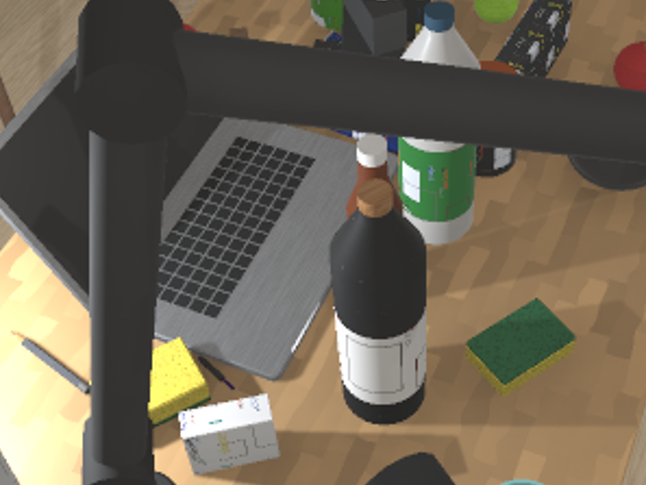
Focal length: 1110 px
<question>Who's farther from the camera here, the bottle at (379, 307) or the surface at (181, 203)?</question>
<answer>surface at (181, 203)</answer>
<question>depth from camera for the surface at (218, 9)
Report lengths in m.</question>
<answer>1.61</answer>
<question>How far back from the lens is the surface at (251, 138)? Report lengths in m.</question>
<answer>1.42</answer>
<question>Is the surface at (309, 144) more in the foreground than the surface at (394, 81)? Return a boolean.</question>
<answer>false</answer>
